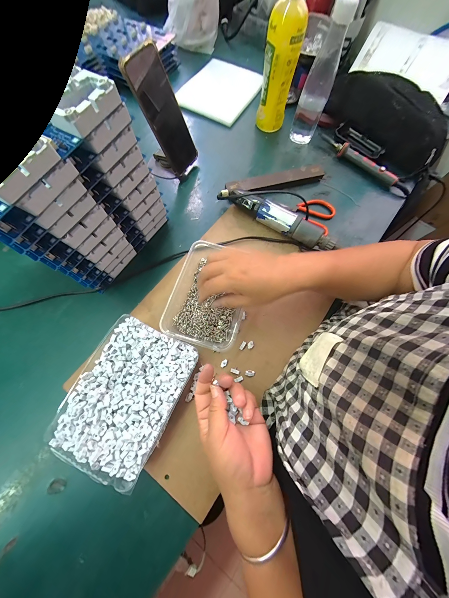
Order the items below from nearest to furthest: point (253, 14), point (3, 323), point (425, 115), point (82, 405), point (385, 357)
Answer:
point (385, 357) → point (82, 405) → point (3, 323) → point (425, 115) → point (253, 14)

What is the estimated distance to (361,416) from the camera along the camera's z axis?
0.17 m

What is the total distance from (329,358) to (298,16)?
0.53 m

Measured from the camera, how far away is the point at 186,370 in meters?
0.28

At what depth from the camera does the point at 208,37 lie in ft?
1.75

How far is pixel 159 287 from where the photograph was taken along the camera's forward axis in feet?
1.18

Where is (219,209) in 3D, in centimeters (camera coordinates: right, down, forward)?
(-1.0, -18.4, 41.6)

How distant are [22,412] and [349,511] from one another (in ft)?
1.30

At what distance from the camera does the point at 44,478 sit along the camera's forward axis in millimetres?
265

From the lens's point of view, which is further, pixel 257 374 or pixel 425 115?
pixel 425 115

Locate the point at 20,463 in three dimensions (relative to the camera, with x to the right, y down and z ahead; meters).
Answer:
(-0.273, 0.220, 0.269)

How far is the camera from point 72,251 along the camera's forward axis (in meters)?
0.25

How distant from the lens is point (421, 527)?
117mm

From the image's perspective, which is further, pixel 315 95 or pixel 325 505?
pixel 315 95

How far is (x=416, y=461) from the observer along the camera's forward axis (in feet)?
0.43

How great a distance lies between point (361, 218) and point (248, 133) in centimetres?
32.3

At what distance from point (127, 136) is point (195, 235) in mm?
181

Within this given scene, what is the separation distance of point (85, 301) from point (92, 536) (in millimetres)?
315

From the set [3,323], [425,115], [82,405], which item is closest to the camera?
[82,405]

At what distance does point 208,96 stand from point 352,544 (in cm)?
93.2

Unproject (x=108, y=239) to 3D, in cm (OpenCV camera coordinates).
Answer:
(-16.8, -8.7, 29.3)

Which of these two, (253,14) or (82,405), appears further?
(253,14)

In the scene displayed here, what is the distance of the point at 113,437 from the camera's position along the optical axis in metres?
0.25
